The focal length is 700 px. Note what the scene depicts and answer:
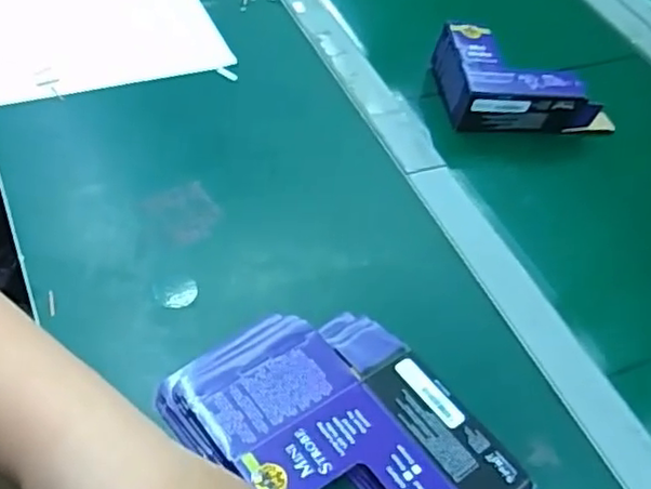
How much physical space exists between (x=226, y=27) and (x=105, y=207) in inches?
9.65

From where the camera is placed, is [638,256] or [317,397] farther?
[638,256]

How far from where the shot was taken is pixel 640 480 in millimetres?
431

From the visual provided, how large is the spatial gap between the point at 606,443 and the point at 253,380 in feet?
0.74

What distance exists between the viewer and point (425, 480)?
0.39 m

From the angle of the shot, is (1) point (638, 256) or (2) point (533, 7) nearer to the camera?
(1) point (638, 256)

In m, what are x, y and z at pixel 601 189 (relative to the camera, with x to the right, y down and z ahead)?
(0.302, -0.059, 0.789)

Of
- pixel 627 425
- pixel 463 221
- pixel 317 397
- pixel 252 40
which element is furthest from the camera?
pixel 252 40

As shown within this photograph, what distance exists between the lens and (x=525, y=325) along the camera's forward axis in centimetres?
50.1

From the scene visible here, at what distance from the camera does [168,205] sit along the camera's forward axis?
1.676 feet

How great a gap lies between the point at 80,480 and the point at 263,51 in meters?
0.48

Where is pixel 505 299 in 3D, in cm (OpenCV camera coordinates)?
(13.0, 4.0, 51.3)

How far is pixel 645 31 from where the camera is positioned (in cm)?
79.3

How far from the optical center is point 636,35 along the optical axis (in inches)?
30.79

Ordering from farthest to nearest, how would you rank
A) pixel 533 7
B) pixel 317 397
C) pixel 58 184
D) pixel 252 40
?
1. pixel 533 7
2. pixel 252 40
3. pixel 58 184
4. pixel 317 397

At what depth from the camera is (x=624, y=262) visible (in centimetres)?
80.2

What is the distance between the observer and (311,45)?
0.65m

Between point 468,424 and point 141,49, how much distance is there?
24.28 inches

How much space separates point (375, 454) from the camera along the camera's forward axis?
0.39 m

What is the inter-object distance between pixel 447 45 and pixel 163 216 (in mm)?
311

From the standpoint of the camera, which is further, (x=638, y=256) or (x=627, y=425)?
(x=638, y=256)

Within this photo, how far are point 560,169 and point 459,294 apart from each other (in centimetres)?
35.4

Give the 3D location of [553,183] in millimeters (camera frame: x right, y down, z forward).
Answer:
(257, -69, 814)
